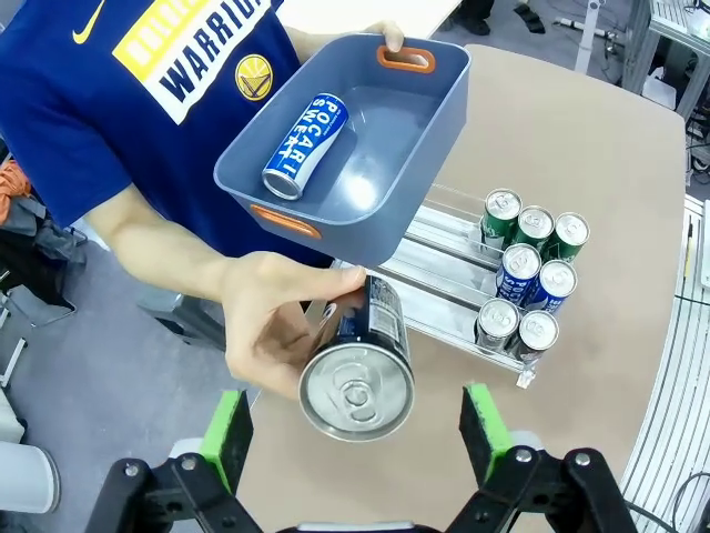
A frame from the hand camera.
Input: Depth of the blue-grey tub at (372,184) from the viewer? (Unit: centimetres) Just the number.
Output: 46.4
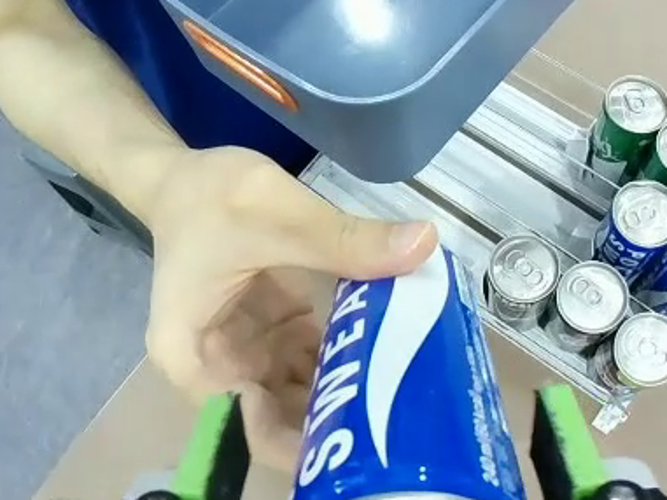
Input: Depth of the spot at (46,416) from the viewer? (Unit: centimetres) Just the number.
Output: 155.8
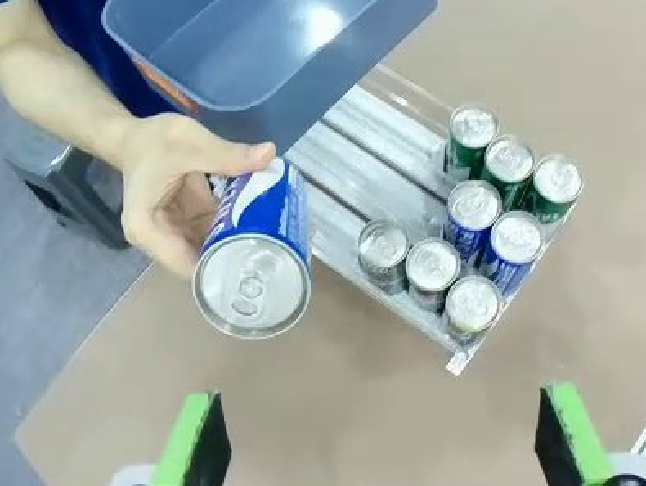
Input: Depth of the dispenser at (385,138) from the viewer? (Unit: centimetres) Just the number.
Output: 74.1
